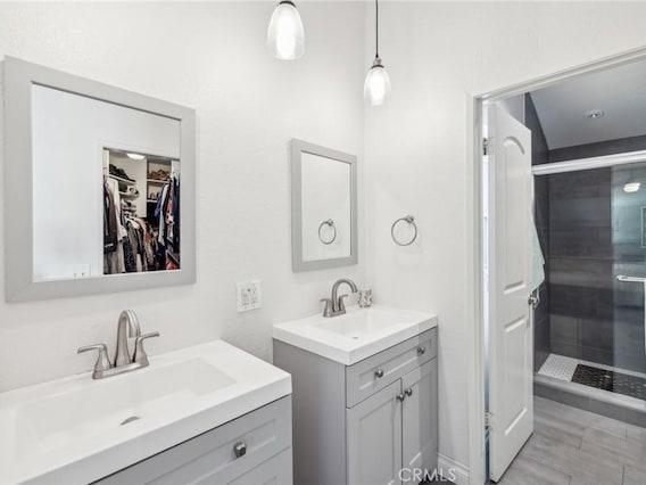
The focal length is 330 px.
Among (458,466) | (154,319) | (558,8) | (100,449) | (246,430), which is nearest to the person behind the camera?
(100,449)

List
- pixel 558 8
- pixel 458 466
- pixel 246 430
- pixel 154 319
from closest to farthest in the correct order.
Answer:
pixel 246 430 → pixel 154 319 → pixel 558 8 → pixel 458 466

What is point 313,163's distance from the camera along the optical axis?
1.80 meters

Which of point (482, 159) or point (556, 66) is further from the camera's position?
point (482, 159)

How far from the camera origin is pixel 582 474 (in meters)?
1.80

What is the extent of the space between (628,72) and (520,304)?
185 centimetres

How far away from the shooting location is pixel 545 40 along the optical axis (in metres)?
1.46

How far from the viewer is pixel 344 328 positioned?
1754mm

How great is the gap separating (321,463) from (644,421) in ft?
7.41

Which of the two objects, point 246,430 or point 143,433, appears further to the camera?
point 246,430

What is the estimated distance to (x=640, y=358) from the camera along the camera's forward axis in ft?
9.29

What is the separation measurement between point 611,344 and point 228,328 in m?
3.40

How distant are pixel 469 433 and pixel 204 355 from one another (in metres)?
1.41

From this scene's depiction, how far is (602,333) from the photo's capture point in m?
3.05

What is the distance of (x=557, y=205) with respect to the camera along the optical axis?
3.26 m

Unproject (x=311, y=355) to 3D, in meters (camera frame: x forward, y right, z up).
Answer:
(1.41, -0.05, -0.49)

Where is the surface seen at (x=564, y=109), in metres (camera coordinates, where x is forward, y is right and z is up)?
(2.88, 2.06, 1.13)

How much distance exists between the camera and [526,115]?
2.73 m

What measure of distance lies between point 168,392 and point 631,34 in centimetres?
213

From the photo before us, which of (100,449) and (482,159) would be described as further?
(482,159)

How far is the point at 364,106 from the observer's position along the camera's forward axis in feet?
6.96

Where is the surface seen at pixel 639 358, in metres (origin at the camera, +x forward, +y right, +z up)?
(2.84, 2.63, -0.96)

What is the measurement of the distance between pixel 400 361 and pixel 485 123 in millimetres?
1276
